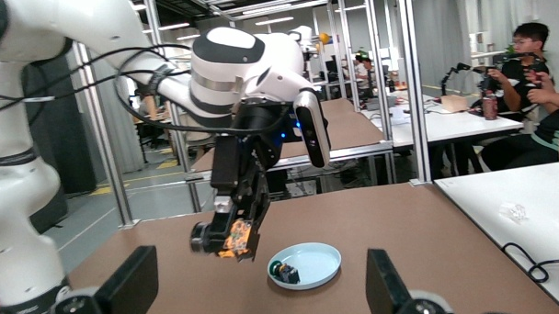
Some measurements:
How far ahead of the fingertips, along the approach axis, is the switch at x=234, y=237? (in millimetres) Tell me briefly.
I'd say 265 mm.
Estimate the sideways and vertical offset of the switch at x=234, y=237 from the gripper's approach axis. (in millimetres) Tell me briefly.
Move the gripper 54 mm left and 109 mm down.
